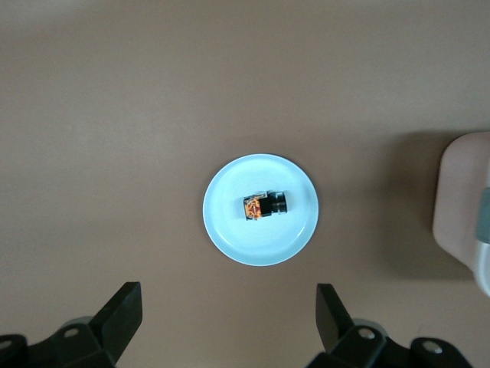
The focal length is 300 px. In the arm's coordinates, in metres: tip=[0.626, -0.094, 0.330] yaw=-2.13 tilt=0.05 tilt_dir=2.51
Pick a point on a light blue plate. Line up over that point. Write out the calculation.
Light blue plate: pixel (268, 241)
Where the gripper would land: (241, 199)
Offset right in the picture ≈ 0.043 m
Offset up in the picture ≈ -0.074 m
Picture right, in the arm's axes = (cos(yaw), sin(yaw)) = (cos(-2.13), sin(-2.13)) = (-0.531, -0.848)
Picture up, in the arm's axes = (-sin(yaw), cos(yaw)) = (0.848, -0.531)
Move = offset right × picture right + offset up × picture up = 0.043 × (-0.531, -0.848) + (-0.074) × (0.848, -0.531) = (-0.086, 0.003) m
New position = tip + move = (0.626, -0.094) + (-0.086, 0.003) = (0.540, -0.091) m
Distance to move = √((-0.086)² + 0.003²) = 0.086 m
Lined up already (within 0.02 m)? 0.086 ≥ 0.02, so no
